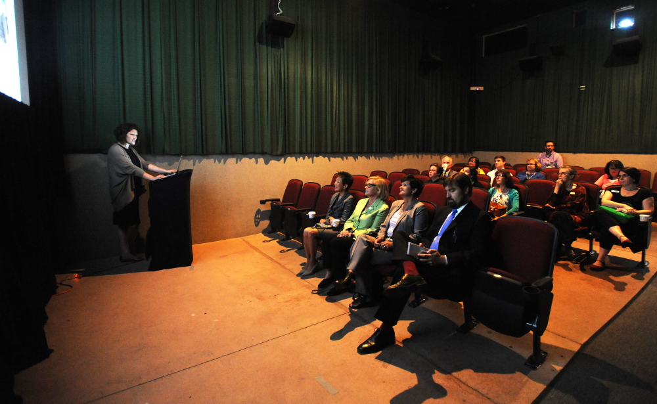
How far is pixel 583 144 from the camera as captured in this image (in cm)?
730

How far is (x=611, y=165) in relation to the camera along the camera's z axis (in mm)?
4582

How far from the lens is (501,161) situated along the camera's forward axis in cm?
558

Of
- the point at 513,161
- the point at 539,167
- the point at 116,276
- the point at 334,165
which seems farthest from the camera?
the point at 513,161

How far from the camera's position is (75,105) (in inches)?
161

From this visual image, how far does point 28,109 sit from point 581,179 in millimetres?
7566

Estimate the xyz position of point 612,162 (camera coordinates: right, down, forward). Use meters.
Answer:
(3.83, -0.53, 4.58)

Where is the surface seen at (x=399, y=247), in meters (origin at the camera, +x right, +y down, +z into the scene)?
(0.51, 0.32, 2.41)

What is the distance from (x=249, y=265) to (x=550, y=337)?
2.99 meters

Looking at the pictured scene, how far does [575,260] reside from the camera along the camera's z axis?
151 inches

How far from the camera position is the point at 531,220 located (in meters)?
2.08

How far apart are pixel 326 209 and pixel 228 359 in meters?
2.40

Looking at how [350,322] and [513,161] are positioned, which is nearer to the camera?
[350,322]

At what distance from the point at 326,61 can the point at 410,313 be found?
16.4 feet

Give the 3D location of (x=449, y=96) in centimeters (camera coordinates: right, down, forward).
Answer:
(302, -265, 852)

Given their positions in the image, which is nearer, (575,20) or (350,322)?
(350,322)

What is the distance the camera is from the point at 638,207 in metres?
3.48

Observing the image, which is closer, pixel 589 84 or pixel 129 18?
pixel 129 18

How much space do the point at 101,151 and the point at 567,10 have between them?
932 cm

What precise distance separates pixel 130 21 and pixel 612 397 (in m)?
5.83

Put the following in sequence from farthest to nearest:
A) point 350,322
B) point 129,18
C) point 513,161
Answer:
point 513,161
point 129,18
point 350,322

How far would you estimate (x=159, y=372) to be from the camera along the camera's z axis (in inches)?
80.4

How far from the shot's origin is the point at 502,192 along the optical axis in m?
3.77
